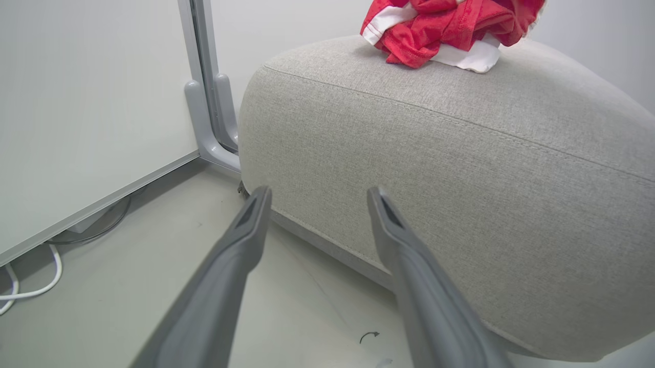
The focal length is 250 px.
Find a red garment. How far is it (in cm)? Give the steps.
Pixel: (453, 23)
Endpoints: (360, 33), (525, 33)
Apparent size = 525 - 360 = 165 px
Physical size ≈ 19.7 cm
Depth = focal length · physical size / apparent size = 250 · 19.7 / 165 = 29.8 cm
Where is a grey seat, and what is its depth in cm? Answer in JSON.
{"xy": [508, 151], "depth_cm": 21.9}
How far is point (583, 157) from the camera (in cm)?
20.1
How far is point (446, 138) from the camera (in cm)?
23.9
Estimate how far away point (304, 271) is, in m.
0.464
